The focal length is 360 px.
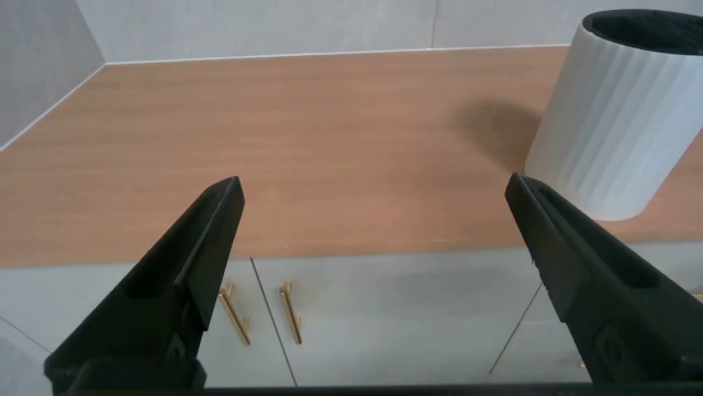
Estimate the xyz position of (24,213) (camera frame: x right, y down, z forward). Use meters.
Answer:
(-0.438, 0.018, 0.477)

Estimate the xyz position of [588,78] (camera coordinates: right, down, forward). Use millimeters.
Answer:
(242, -124, 356)

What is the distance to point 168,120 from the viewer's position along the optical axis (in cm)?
63.8

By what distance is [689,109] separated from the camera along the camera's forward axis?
323 mm

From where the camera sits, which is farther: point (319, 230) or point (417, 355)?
point (417, 355)

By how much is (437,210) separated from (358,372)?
481mm

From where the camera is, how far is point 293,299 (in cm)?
49.5

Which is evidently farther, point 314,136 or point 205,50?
point 205,50

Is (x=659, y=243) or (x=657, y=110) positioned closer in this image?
(x=657, y=110)

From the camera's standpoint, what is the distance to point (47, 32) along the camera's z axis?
0.687 meters

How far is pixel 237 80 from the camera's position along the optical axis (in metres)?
0.745

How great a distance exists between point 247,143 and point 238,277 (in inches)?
9.17

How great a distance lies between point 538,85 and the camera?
27.73 inches

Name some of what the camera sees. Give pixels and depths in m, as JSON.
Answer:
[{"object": "holder", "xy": [613, 116], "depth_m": 0.349}]

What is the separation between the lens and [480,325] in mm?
609

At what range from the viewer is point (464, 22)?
0.810 m

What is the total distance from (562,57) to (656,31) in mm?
494

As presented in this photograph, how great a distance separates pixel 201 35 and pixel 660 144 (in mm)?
853
